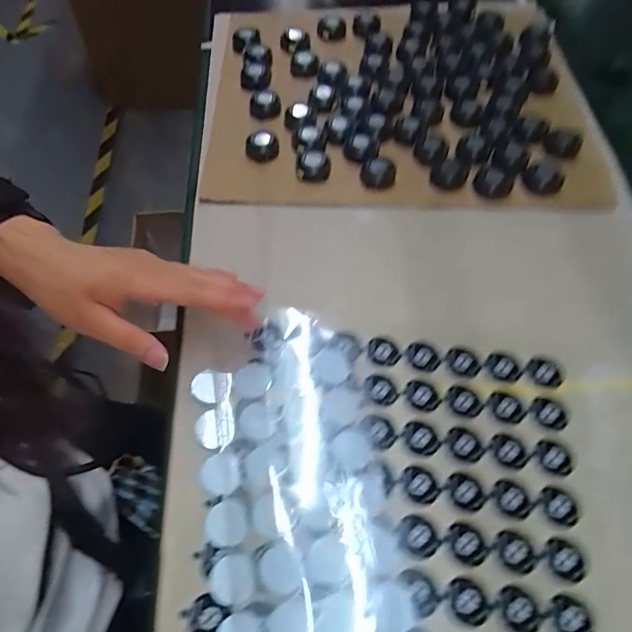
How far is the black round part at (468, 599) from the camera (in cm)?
24.8
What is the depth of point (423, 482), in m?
0.275
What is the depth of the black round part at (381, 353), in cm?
31.8
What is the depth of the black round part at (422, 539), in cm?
26.2
